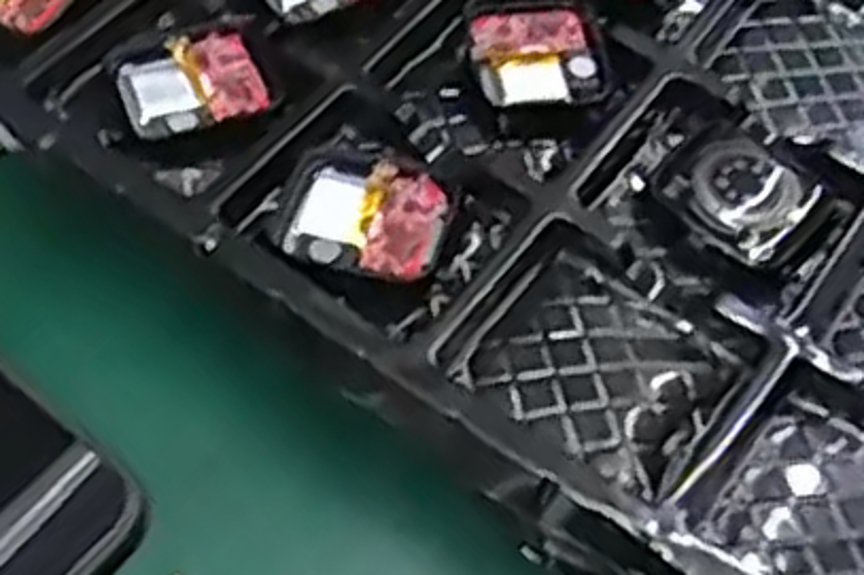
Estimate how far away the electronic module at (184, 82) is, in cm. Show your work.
Endpoints: (118, 100), (260, 63)
Actual size ≈ 3.9 cm
Size in pixels = √((260 - 118)² + (100 - 63)²) = 147 px
Focal length ≈ 1430 px
Depth = focal length · actual size / size in pixels = 1430 · 3.9 / 147 = 37.9 cm
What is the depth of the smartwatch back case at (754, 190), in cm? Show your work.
Endpoints: (672, 156), (807, 251)
Actual size ≈ 4.2 cm
Size in pixels = √((807 - 672)² + (251 - 156)²) = 165 px
Depth = focal length · actual size / size in pixels = 1430 · 4.2 / 165 = 36.4 cm
